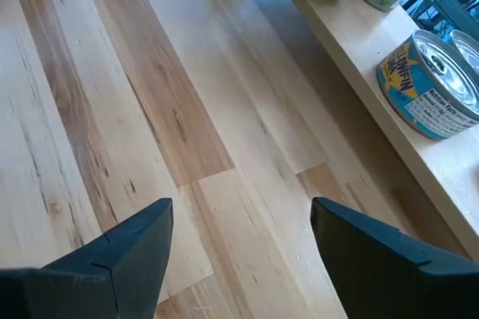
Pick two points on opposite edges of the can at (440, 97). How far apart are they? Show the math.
True size ≈ 7.7 cm
Endpoints: (397, 47), (467, 128)
Apparent size = √((467 − 397)² + (128 − 47)²) = 107 px
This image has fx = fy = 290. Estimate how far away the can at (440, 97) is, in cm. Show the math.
Depth = focal length × true size ÷ apparent size = 290 × 7.7 ÷ 107 = 20.9 cm
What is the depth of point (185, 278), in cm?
14.1
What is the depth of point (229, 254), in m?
0.156
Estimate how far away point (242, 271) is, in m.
0.155
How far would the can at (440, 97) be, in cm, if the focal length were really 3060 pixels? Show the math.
Depth = focal length × true size ÷ apparent size = 3060 × 7.7 ÷ 107 = 220.2 cm
